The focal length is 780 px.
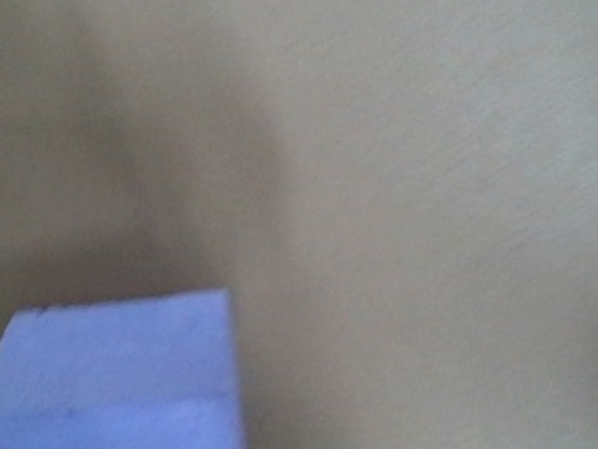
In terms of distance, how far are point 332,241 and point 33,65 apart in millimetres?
92

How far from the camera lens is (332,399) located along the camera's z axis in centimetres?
23.1

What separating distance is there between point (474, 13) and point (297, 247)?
7.3 cm

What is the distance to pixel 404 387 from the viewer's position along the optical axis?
23.0 cm

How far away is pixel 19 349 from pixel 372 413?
105mm

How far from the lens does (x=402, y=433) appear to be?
0.23m

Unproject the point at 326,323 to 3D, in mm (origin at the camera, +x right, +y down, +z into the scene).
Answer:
(7, 29, 223)

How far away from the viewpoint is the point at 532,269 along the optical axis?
22.1cm

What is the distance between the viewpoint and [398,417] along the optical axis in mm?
233

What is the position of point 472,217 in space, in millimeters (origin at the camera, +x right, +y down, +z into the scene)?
(45, -1, 215)

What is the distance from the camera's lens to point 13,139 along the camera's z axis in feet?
0.67

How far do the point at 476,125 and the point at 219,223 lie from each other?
7.1 centimetres

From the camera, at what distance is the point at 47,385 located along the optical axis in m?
0.17

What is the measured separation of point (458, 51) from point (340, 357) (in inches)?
3.50

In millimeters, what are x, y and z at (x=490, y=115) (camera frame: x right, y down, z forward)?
(47, -27, 207)

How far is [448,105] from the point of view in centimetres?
20.6

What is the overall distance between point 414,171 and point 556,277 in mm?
50

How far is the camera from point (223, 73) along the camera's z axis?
20.0cm
